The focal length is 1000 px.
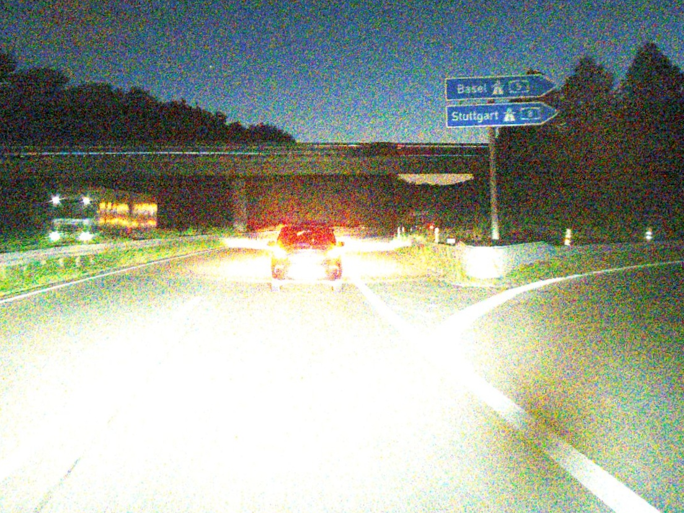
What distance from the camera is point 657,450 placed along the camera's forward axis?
7.11 m

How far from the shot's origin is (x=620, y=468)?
6.48m

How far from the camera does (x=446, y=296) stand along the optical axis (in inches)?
861

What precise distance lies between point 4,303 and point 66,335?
17.5ft

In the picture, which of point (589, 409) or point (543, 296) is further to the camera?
point (543, 296)

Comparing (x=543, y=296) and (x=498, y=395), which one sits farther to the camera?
(x=543, y=296)

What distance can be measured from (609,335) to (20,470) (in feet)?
34.7

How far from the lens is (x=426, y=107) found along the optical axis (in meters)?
33.9

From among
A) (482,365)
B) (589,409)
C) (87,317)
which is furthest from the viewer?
(87,317)

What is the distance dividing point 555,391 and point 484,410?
51.9 inches

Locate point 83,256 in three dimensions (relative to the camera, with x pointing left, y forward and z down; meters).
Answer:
(8.47, 32.37, 0.01)

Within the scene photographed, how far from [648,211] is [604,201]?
8.77 ft

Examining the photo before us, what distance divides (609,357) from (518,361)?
4.54 ft

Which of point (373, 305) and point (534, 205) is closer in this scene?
point (373, 305)

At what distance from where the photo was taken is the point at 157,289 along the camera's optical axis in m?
22.2

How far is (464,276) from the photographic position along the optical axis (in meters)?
27.0

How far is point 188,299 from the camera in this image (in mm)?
19542

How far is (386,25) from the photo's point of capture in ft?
110

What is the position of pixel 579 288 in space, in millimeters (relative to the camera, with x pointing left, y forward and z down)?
(-5904, 25401, 755)

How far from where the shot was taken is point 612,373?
10836mm

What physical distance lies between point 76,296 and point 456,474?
48.2 feet

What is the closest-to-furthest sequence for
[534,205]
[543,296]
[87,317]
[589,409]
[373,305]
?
[589,409], [87,317], [373,305], [543,296], [534,205]

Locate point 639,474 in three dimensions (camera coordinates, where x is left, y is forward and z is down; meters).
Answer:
(-1.84, 6.38, 1.29)
